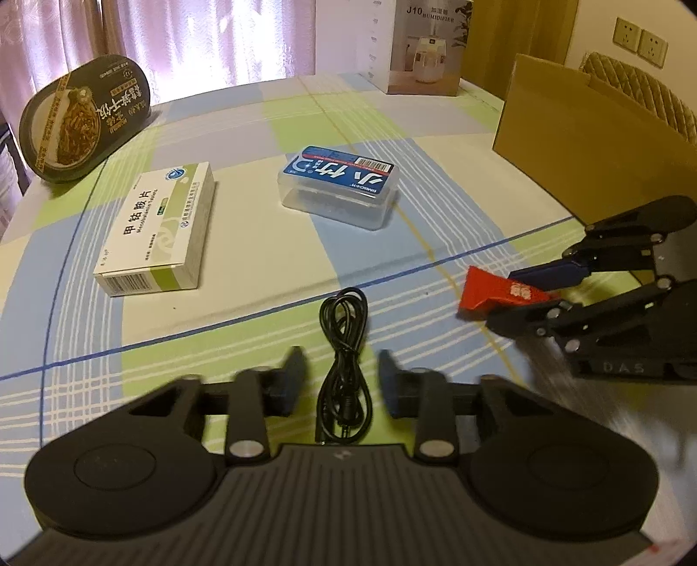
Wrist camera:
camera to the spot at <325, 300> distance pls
18.7 cm
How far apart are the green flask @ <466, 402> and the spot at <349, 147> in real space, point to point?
I can't answer that: there isn't a green flask in the photo.
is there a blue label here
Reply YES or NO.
YES
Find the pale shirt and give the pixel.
I can't spot any pale shirt.
